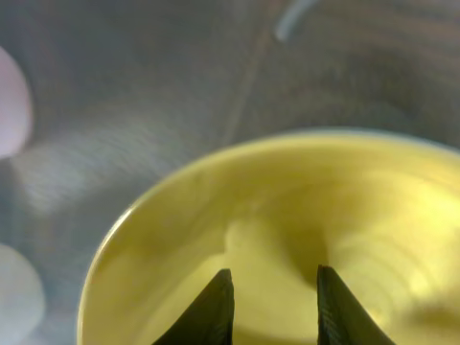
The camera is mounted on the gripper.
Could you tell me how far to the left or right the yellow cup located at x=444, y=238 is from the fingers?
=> 5.5 centimetres to the right
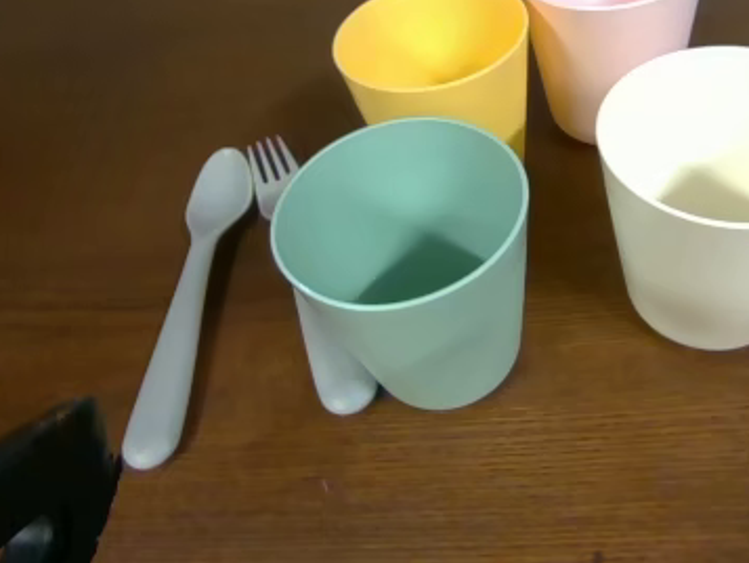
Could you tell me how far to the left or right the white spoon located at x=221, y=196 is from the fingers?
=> 10.9 centimetres to the left
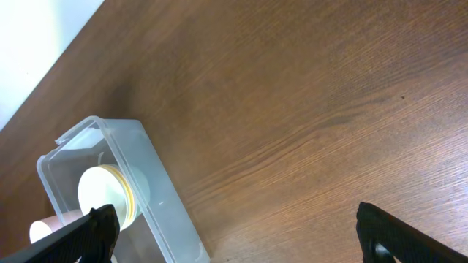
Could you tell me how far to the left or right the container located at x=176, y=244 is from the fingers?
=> 8.8 centimetres to the left
